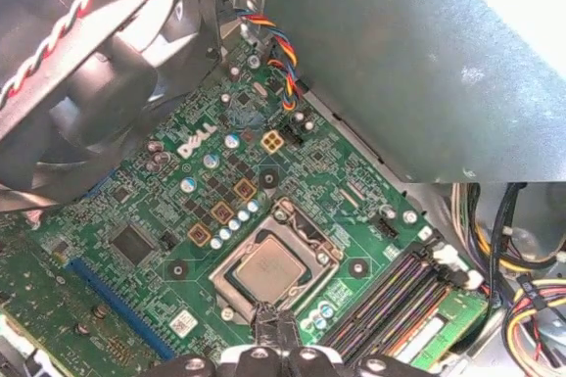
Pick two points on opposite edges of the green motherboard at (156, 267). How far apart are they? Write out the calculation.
True size ~ 19.0 cm
Edges: (35, 342), (353, 146)
Apparent size = sqrt((353 - 35)**2 + (342 - 146)**2) = 374 px
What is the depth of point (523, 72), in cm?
10.3
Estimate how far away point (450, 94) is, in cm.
13.6
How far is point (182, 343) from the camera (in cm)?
22.6
